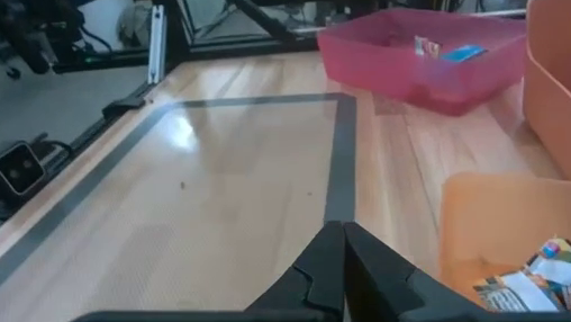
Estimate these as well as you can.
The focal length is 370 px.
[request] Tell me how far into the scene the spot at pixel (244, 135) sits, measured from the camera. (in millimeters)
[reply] 452 mm
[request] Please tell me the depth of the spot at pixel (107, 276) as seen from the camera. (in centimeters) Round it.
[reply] 29 cm
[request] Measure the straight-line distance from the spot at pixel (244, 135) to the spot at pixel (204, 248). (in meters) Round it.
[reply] 0.18 m
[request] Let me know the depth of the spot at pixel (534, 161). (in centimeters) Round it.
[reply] 33 cm
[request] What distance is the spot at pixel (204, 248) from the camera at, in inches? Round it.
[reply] 12 in
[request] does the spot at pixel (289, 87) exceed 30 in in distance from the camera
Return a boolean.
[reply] false
